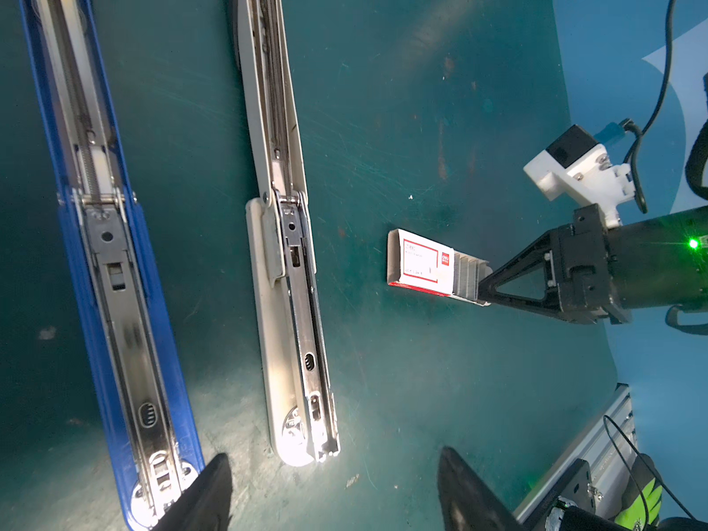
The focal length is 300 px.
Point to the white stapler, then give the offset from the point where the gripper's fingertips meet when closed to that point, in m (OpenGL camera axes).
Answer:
(290, 284), offset (-0.027, 0.048, -0.071)

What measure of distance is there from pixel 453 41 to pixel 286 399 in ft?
1.177

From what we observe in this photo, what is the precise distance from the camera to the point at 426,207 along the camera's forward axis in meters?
0.278

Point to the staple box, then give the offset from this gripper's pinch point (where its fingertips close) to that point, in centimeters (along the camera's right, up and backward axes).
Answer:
(419, 262), offset (6.0, 5.9, -15.6)

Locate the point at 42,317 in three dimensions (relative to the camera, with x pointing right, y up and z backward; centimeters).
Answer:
(-13.5, -2.1, -11.7)

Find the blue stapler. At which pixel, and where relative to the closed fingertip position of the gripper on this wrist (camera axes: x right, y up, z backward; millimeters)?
[116,284], offset (-89, 52, -25)

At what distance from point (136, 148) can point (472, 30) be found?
0.364 metres

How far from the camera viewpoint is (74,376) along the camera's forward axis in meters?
0.120

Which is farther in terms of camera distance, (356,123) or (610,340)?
(610,340)

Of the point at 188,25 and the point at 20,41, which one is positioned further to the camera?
the point at 188,25

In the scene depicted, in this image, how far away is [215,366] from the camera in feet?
0.509

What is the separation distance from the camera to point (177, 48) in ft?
0.552

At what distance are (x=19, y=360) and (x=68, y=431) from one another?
0.035 m

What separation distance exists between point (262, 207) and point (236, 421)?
115 millimetres

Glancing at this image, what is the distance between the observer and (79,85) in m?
0.119

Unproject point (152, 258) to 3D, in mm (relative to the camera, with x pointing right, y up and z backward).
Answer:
(-92, 3, -130)

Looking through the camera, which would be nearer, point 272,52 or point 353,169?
point 272,52

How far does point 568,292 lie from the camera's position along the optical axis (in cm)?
21.6

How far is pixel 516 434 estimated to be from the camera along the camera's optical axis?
32.0 centimetres

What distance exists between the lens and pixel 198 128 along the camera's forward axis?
16.8 cm
